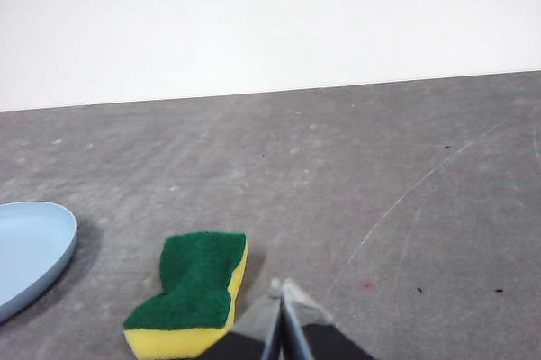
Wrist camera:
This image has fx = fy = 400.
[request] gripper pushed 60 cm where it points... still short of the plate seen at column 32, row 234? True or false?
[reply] False.
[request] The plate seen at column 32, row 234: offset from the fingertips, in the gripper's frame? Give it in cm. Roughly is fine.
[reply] left by 25, down by 10, forward by 27
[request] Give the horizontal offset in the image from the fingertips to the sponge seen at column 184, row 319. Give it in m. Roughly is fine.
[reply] left by 0.06
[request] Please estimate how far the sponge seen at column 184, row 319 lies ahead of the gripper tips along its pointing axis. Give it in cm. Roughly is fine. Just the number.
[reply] 10
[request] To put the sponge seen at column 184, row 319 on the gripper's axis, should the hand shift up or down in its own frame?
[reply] down
